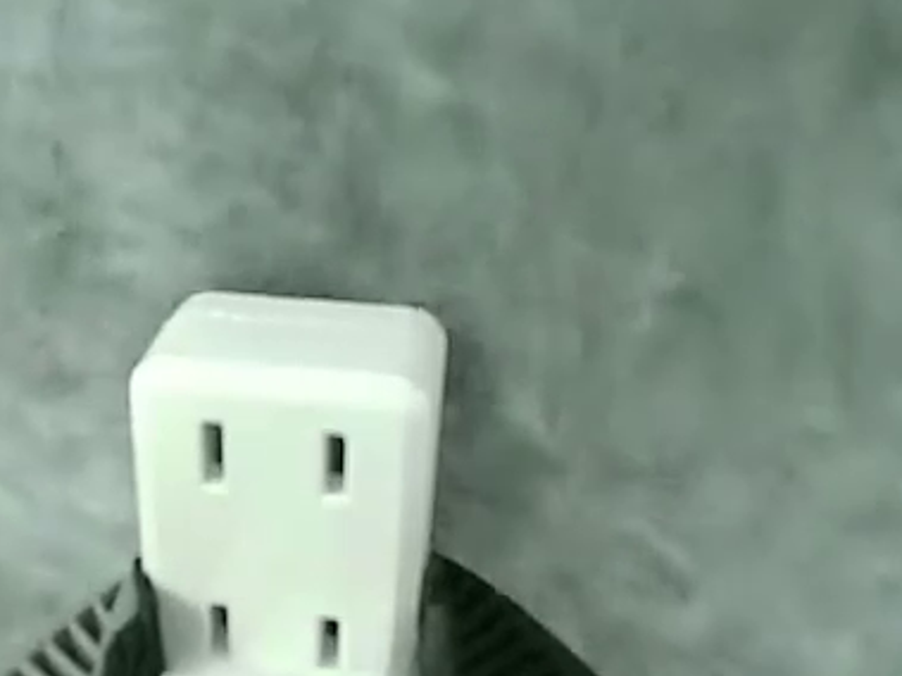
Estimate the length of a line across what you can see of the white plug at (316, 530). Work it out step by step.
Physical span ≈ 2.9 cm
Edge pixels: (141, 518), (430, 539)
Apparent span = sqrt((430 - 141)^2 + (539 - 518)^2) = 290 px
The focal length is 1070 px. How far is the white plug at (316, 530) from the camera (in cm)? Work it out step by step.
Depth = focal length * physical span / apparent span = 1070 * 2.9 / 290 = 10.7 cm
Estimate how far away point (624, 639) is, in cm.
13.6
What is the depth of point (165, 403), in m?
0.102
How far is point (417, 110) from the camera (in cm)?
10.6
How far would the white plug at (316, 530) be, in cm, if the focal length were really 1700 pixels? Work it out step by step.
Depth = focal length * physical span / apparent span = 1700 * 2.9 / 290 = 17.0 cm
